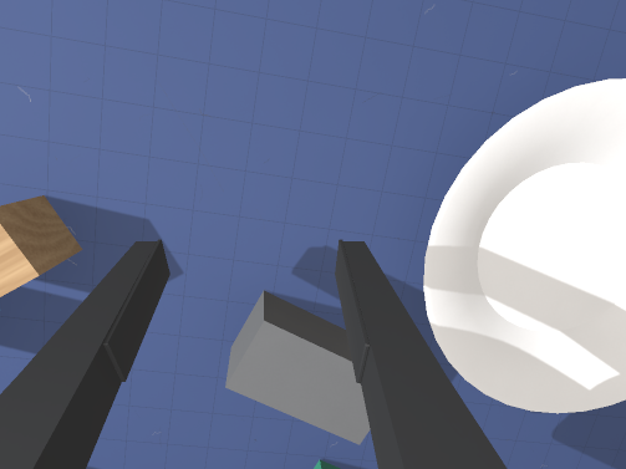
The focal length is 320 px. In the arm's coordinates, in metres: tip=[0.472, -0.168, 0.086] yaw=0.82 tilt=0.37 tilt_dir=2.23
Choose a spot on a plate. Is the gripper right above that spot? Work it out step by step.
Plate: at (538, 256)
Where the gripper would land: (253, 228)
Offset right in the image ≈ 0.128 m
Offset up in the image ≈ -0.015 m
Image right, in the arm's axes = (cos(yaw), sin(yaw)) = (cos(0.82), sin(0.82)) = (0.682, 0.731)
Image up, in the arm's axes = (-sin(yaw), cos(yaw)) = (-0.731, 0.682)
Move = offset right × image right + offset up × image up = 0.128 × (0.682, 0.731) + (-0.015) × (-0.731, 0.682) = (0.098, 0.083) m
Target = tip + move = (0.472, -0.168) + (0.098, 0.083) = (0.570, -0.085) m
Distance to move = √(0.098² + 0.083²) = 0.128 m
Lined up (within 0.02 m)? 0.128 ≥ 0.02, so no
